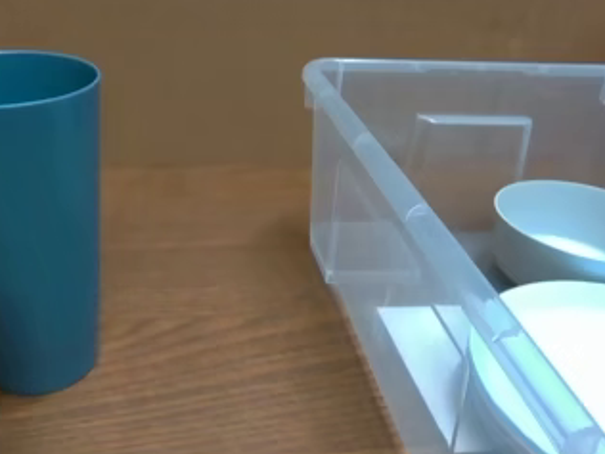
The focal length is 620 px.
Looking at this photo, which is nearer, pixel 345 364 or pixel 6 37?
pixel 345 364

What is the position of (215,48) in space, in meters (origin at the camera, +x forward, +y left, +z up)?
(0.566, 0.080, 0.160)

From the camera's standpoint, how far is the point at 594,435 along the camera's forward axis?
0.16 metres

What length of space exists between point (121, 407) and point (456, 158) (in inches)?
12.34

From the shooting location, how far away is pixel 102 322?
1.249 feet

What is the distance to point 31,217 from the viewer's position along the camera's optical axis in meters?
0.26

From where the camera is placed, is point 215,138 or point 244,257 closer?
point 244,257

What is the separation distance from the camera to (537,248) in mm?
430

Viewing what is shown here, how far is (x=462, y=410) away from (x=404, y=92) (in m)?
0.28

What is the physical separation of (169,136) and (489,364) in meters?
0.45

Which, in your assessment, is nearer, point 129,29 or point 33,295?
point 33,295

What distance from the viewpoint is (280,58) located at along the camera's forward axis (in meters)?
0.59

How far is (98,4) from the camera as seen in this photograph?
522 millimetres

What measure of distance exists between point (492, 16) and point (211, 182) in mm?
305

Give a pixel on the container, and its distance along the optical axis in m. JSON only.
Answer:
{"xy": [370, 146], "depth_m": 0.322}

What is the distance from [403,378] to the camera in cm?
30.9

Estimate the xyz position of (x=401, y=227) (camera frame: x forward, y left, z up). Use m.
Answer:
(0.264, -0.039, 0.000)

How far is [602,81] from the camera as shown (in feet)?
1.67
